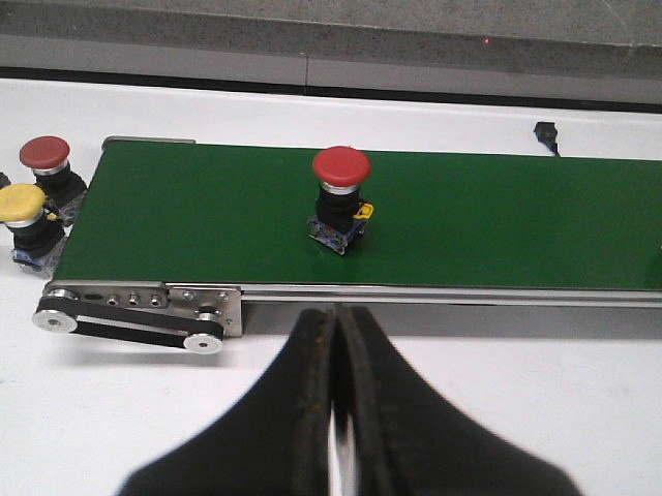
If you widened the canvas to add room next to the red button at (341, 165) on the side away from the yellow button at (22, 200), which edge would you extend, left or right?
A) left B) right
B
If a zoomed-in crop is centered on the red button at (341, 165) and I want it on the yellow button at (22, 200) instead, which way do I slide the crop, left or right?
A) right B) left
B
